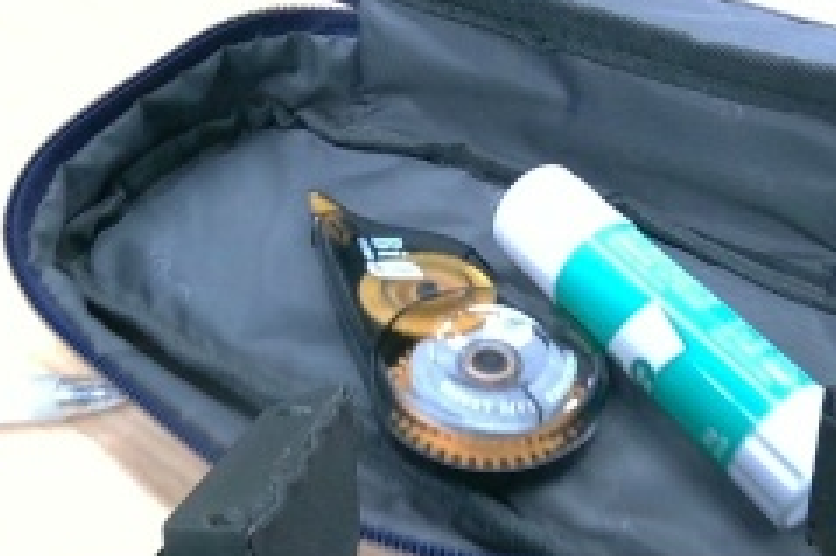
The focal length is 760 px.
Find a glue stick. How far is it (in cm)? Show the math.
Pixel: (708, 365)
Edge pixels: (633, 376), (712, 297)
Span in the image = √((712 − 633)² + (376 − 297)²) = 112 px
True span ≈ 2.3 cm
Depth = focal length × true span ÷ span in the image = 760 × 2.3 ÷ 112 = 15.6 cm
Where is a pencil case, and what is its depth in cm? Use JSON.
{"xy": [806, 152], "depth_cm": 17.1}
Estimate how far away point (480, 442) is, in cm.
14.9
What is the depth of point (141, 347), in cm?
17.3
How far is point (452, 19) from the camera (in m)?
0.206
